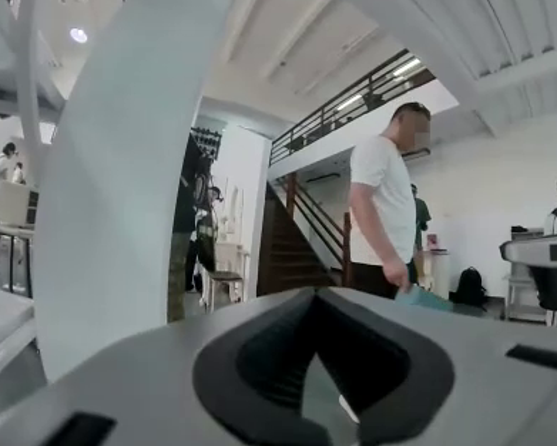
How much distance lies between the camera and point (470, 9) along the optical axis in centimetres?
68.5

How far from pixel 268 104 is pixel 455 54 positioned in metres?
6.327

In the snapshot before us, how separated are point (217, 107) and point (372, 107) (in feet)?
16.729

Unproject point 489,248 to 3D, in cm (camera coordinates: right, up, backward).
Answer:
(294.9, -51.0, -221.5)

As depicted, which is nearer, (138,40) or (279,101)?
(138,40)

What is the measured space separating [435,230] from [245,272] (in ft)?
9.996

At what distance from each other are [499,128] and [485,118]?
62.2 centimetres

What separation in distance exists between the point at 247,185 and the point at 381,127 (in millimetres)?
2143

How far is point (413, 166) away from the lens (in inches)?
134.39

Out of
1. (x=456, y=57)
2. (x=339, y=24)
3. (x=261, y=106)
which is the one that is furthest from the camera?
(x=261, y=106)

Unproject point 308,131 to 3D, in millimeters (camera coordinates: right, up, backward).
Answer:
(745, 2380, -5204)

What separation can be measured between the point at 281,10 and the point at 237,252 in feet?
18.269

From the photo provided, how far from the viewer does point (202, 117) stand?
633.4cm

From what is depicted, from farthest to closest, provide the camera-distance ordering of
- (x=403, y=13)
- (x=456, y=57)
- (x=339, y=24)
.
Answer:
(x=339, y=24)
(x=456, y=57)
(x=403, y=13)

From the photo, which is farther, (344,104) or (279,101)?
(279,101)

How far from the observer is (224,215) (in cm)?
396.8

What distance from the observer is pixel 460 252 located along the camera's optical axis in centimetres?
261.3

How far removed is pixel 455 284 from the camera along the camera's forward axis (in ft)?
8.749

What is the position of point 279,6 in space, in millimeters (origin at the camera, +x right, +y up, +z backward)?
(-183, 5107, -3570)

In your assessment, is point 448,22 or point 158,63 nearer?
point 158,63

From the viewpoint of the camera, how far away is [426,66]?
1.203 m

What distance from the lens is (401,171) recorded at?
2.908ft

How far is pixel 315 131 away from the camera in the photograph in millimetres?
4827
